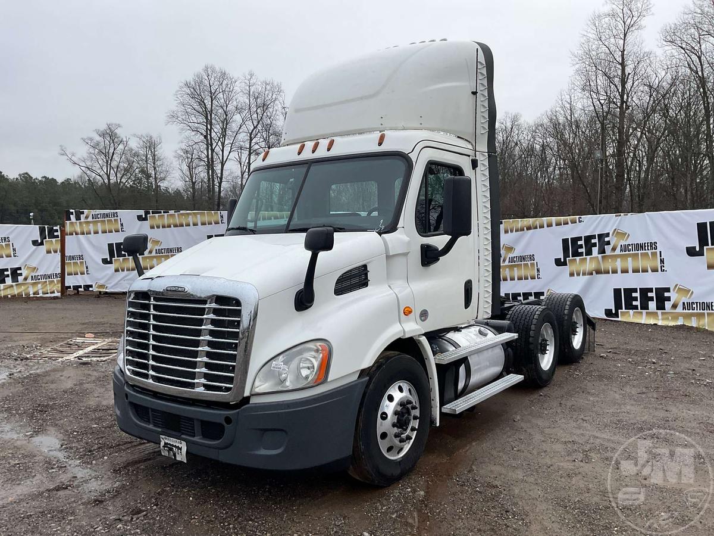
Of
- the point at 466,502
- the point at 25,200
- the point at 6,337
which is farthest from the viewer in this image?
the point at 25,200

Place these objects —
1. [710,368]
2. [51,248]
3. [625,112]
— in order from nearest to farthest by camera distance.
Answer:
[710,368] → [51,248] → [625,112]

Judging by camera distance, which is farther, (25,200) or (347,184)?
(25,200)

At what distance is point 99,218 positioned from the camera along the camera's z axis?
16.1 metres

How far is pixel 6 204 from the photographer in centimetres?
5003

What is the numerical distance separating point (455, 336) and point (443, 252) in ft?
3.19

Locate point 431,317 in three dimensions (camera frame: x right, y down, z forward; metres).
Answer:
(0.65, 0.43, 4.52)

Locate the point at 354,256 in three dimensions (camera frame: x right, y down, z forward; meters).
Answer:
(-0.02, -0.09, 3.86)

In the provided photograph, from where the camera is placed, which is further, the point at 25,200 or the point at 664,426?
the point at 25,200

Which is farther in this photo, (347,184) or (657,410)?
(657,410)

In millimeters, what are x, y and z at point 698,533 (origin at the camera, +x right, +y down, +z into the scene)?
(2200, 1713, 3328)

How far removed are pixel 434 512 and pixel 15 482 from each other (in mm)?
3311

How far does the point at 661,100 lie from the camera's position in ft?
99.6

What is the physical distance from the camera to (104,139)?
55219 mm

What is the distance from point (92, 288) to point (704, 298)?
53.0 ft

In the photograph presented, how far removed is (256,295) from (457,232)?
1.74 m

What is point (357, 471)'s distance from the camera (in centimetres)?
364

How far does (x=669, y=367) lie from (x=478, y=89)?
5140 millimetres

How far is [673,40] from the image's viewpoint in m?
29.7

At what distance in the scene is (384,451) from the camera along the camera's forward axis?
3.81 m

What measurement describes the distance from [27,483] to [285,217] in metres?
2.97

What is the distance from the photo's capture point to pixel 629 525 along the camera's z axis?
3439mm

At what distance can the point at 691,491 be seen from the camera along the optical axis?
3.89 m
